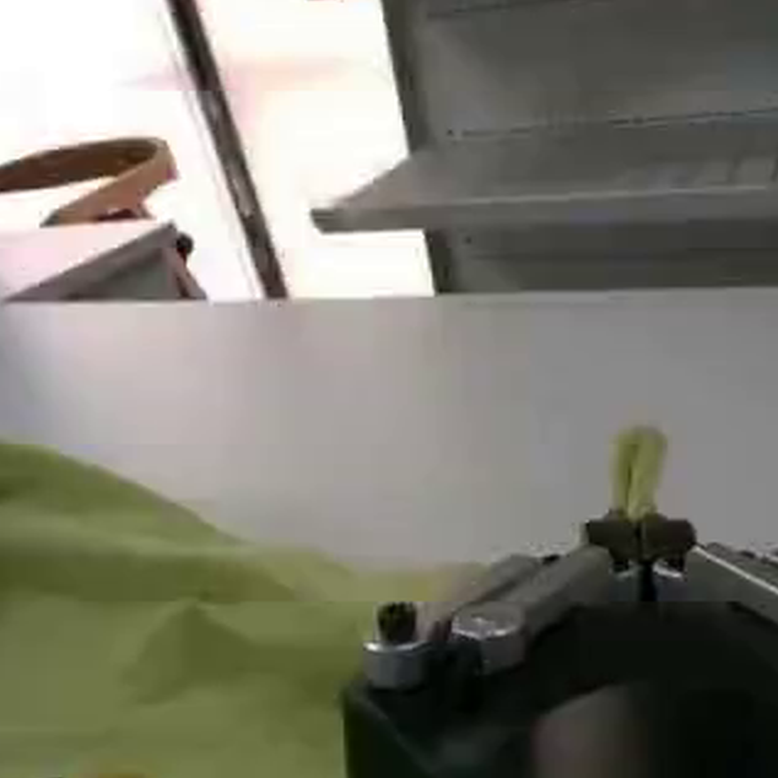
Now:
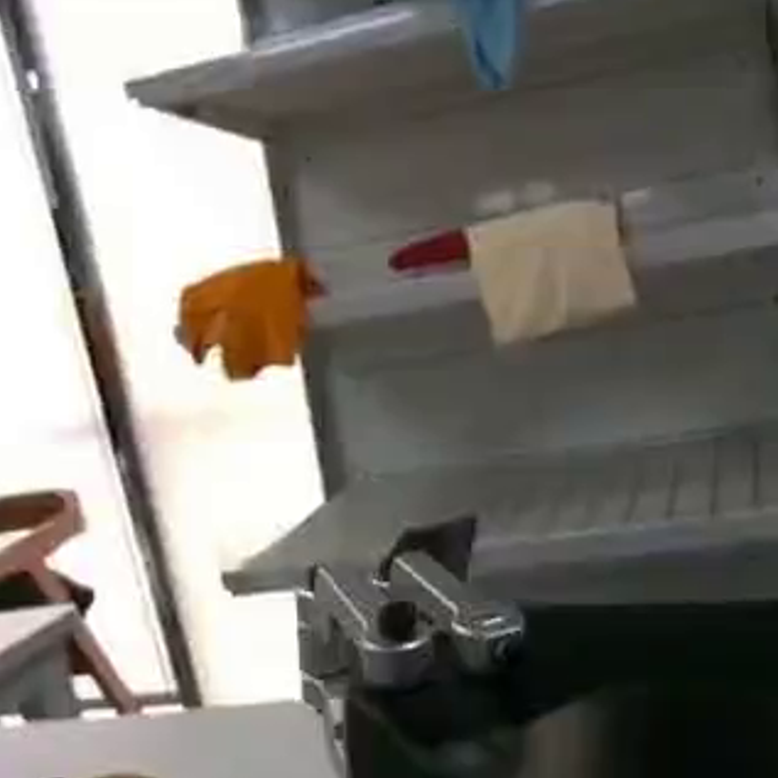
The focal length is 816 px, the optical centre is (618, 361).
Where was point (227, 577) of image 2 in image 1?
[314, 216]
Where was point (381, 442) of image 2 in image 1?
[468, 97]
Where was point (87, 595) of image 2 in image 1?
[186, 240]
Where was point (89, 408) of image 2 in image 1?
[169, 54]
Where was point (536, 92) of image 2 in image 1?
out of view
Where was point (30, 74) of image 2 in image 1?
out of view
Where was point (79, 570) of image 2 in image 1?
[177, 219]
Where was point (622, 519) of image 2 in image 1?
[723, 181]
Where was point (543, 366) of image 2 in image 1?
[646, 19]
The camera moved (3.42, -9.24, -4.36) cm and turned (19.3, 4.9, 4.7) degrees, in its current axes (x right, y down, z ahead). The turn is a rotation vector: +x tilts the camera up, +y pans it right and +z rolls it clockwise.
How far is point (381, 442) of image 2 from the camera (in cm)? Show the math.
In image 1: (468, 97)
Lens distortion: small
With the camera's turn undone = (468, 97) rotated by (-19.3, -4.9, -4.7) degrees = (393, 394)
Shift in y = 394 - 442 = -48 px
Pixels from centre = 394 - 361 = 33 px
Depth = (focal length · move down - pixels from centre · move ahead) / shift = (816 · (-9.24) - 33 · (-4.36)) / (-48) = (-7539.84 - (-143.88)) / (-48) = -7395.96 / (-48) = 154.1 cm
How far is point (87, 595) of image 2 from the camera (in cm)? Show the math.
In image 1: (186, 240)
Lens distortion: too large to triangulate
Estimated depth ≈ 193.6 cm
